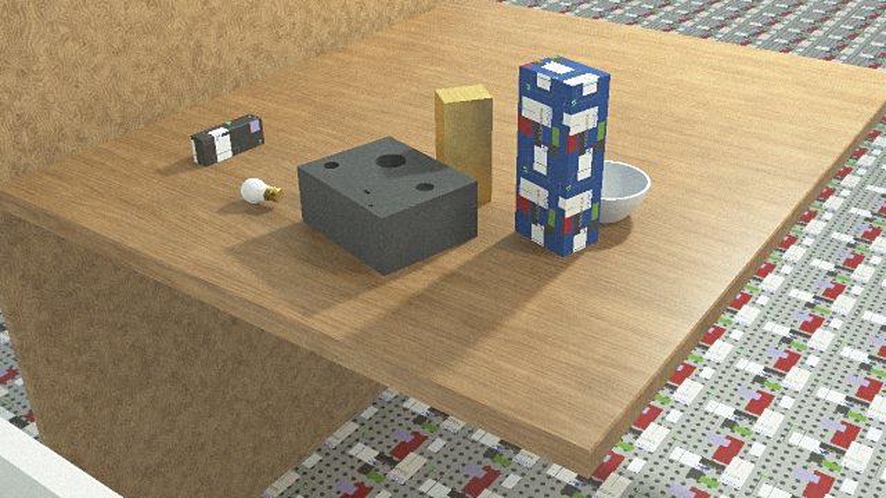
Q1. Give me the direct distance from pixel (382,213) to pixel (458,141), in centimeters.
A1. 16.6 cm.

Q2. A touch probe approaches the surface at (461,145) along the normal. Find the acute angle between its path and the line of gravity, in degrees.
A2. 90 deg.

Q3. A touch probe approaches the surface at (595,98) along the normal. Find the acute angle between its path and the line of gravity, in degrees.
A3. 90 deg.

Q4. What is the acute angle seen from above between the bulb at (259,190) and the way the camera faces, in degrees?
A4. 66 deg.

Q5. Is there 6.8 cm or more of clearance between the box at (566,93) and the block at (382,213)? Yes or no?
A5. No.

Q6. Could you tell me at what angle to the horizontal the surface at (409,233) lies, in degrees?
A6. 90 deg.

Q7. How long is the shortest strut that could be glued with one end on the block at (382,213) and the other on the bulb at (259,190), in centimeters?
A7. 4.4 cm.

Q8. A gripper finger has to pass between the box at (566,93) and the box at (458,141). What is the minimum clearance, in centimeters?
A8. 7.1 cm.

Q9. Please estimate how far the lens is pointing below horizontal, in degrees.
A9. 30 deg.

